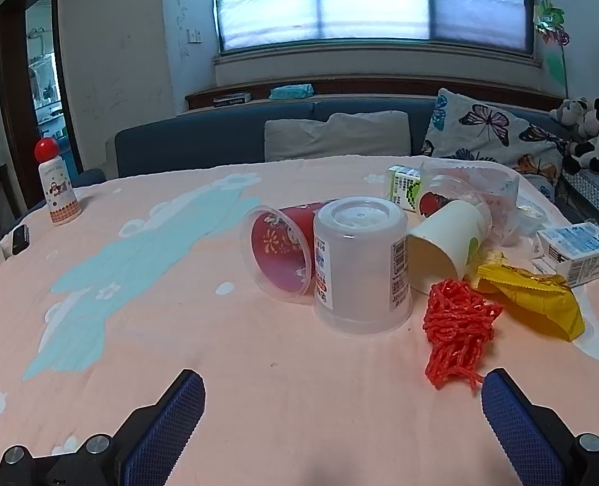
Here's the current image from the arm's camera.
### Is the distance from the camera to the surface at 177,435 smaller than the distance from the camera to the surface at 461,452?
Yes.

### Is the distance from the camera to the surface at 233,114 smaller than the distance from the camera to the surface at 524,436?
No.

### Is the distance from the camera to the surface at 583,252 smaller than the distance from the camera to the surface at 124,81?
Yes.

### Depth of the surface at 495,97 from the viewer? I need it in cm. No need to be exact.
139 centimetres or so.

